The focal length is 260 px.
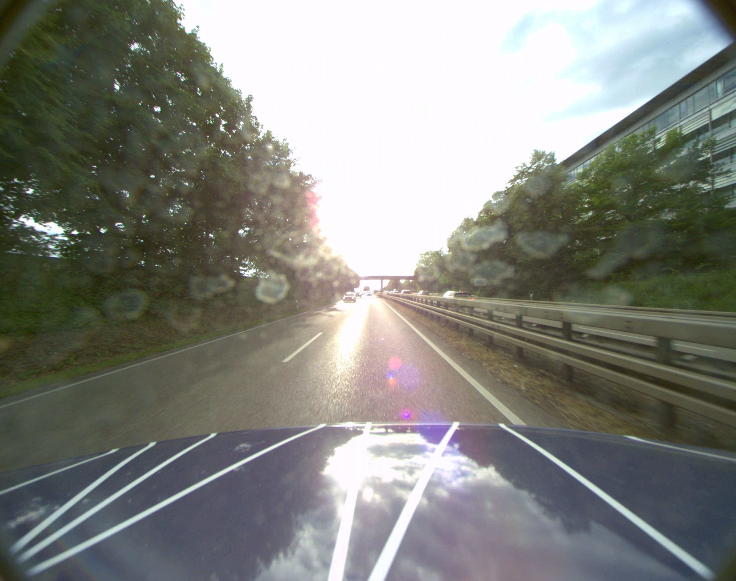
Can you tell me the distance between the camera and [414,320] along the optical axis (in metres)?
13.5

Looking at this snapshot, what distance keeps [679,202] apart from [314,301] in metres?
40.7

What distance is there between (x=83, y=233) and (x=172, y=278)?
151 inches

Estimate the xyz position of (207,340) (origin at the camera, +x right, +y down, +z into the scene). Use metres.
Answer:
(-6.56, 1.88, 10.46)

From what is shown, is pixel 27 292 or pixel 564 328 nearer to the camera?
pixel 564 328

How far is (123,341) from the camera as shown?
9782 mm

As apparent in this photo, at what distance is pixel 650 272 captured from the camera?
2229 cm

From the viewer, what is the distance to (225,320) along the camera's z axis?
1655cm

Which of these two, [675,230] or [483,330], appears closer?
[483,330]

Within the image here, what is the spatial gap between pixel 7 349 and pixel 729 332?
24909mm

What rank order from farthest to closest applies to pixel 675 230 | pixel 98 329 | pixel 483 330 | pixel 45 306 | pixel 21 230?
pixel 675 230, pixel 98 329, pixel 45 306, pixel 21 230, pixel 483 330

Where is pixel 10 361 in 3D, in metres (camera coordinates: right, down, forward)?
(-9.49, 1.81, 6.83)

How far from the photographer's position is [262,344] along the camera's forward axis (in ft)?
28.5

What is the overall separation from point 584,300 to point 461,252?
58.3 ft

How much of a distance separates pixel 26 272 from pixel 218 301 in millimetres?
8563

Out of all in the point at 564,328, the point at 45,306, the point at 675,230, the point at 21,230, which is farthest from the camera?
the point at 675,230

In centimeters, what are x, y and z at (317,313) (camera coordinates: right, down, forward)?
(-403, 159, 2025)

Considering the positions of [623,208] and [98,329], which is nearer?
[98,329]

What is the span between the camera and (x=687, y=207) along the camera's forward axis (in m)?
19.4

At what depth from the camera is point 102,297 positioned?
10.5 metres

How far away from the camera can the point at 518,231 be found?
2523 cm

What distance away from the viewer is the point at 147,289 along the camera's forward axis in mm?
13157

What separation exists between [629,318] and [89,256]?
2469cm
